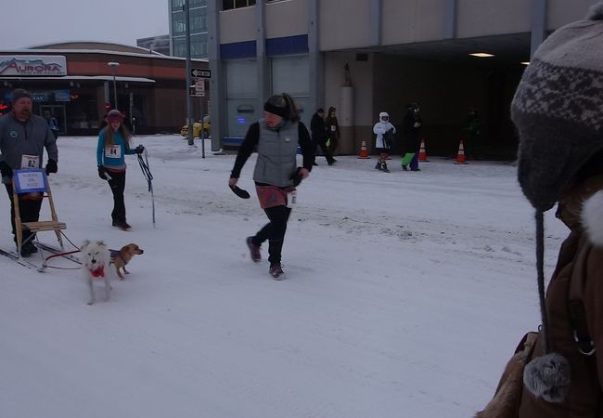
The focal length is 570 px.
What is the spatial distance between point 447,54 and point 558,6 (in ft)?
20.9

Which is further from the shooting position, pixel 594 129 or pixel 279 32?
pixel 279 32

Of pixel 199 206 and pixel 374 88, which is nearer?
pixel 199 206

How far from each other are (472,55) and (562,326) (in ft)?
67.8

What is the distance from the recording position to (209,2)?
2200 centimetres

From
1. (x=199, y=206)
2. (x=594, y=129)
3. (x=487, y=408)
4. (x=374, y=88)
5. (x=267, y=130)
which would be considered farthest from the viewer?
(x=374, y=88)

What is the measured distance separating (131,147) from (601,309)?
816cm

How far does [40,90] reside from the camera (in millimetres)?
42312

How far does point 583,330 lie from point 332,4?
18412 millimetres

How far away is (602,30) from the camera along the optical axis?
1344 millimetres

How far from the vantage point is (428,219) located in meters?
8.79

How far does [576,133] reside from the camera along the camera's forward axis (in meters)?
1.31

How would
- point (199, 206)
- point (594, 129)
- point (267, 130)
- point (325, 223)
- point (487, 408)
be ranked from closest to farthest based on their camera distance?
point (594, 129)
point (487, 408)
point (267, 130)
point (325, 223)
point (199, 206)

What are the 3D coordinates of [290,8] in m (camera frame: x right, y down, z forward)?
(-0.36, -6.81, 19.58)

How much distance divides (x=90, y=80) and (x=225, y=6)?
78.0ft

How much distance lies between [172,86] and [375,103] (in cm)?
2983

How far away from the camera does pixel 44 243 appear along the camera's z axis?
7.54 meters

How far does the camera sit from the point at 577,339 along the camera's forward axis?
4.57 ft

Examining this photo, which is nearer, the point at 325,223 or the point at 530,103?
the point at 530,103

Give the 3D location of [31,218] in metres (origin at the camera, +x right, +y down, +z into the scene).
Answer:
(-3.40, 0.12, 7.22)

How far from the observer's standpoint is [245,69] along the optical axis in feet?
71.0

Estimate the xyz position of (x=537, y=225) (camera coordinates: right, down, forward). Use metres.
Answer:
(0.64, 0.04, 1.55)

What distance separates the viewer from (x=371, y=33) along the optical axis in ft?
57.4
